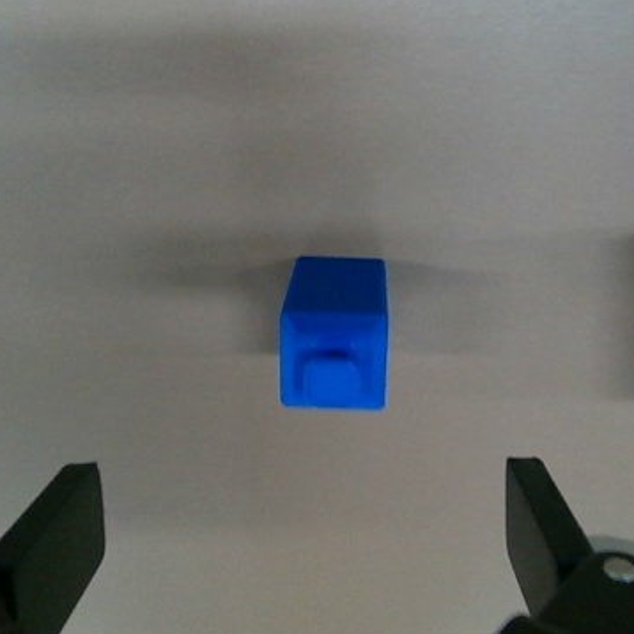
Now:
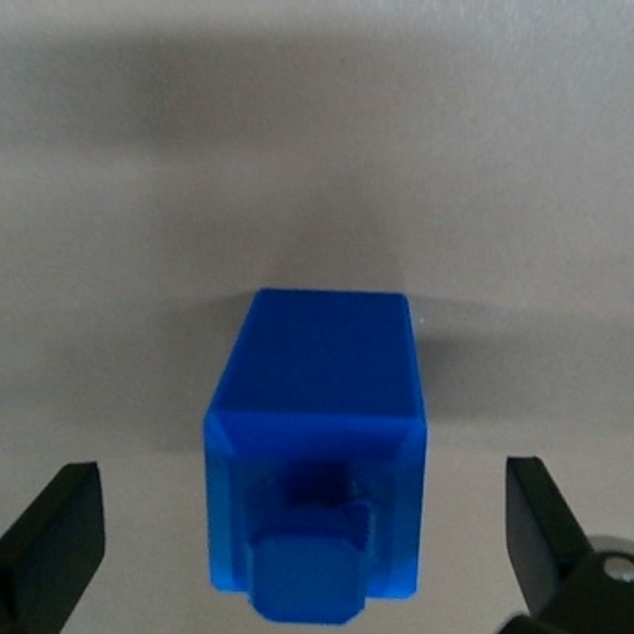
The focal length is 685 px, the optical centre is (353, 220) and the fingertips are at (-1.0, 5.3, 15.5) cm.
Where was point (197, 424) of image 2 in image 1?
[264, 335]
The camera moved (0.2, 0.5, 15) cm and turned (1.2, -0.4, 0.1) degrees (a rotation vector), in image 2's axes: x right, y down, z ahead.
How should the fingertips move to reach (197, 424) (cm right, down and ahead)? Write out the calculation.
Same point in image 1: (264, 335)
Lens distortion: small
With the camera's turn undone = (264, 335) rotated by (-1.2, 0.4, -0.1) degrees = (269, 350)
Parallax in y = 350 - 424 = -74 px
Pixels from centre = 350 - 220 = 130 px
Depth = (focal length * move down - pixels from centre * move ahead) / parallax = (685 * 0.5 - 130 * 15) / (-74) = (342.5 - 1950) / (-74) = -1607.5 / (-74) = 21.7 cm
Right of the camera = (x - centre x) * depth / focal length = (197 - 353) * 21.7 / 685 = -4.9 cm
Down from the camera = (y - centre y) * depth / focal length = (424 - 220) * 21.7 / 685 = 6.5 cm
Offset = (right, down, depth) - fingertips = (-4.9, 6.5, 21.7) - (-1.0, 5.3, 15.5) = (-3.9, 1.2, 6.2) cm
Would the fingertips close on that exact spot? no
